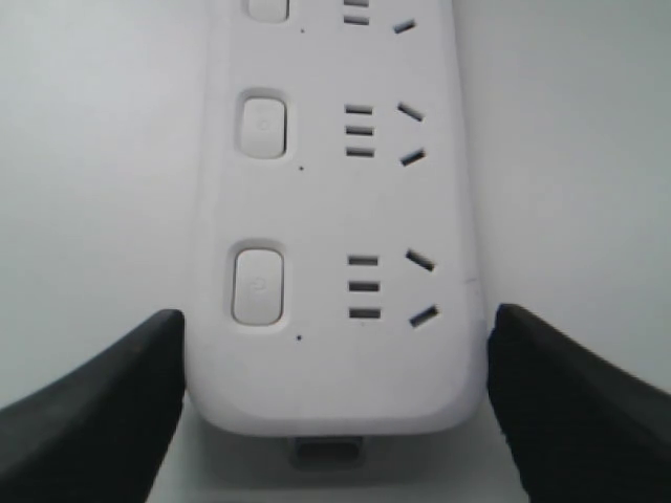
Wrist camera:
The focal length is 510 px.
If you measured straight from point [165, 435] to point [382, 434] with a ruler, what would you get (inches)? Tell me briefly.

Around 2.3 in, point to point.

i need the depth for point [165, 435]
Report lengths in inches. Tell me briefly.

Close to 2.6 in.

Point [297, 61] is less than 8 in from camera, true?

yep

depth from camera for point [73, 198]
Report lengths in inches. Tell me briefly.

5.8 in or so.

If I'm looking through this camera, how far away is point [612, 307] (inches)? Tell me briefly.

Depth: 6.4 in.

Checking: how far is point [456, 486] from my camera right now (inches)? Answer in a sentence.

That's 5.4 in.

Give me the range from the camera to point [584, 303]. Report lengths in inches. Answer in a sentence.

That's 6.3 in.

